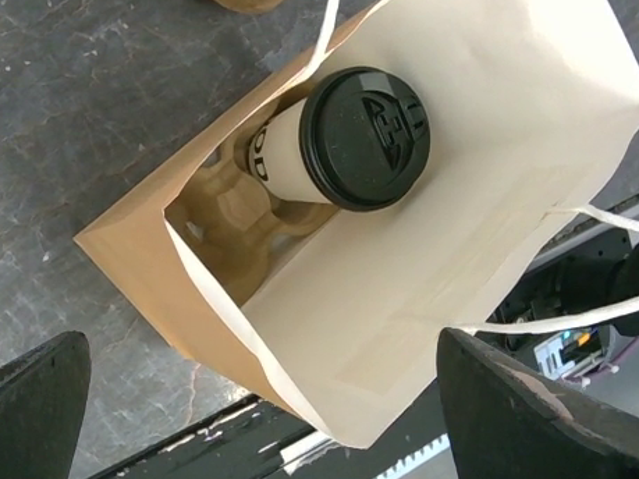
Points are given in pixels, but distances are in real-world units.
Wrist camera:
From the point at column 485, row 273 to the point at column 600, row 358 it is 18.8 inches.
In the comparison between the point at column 66, row 89 and the point at column 600, row 358, the closer to the camera is the point at column 66, row 89.
The distance of the point at column 231, row 390 from the point at column 167, row 64 is about 10.2 inches.
The point at column 167, row 64 sits 17.9 inches from the camera.
The distance separating the point at column 606, row 391 and the point at column 351, row 131 is roughly 19.1 inches.
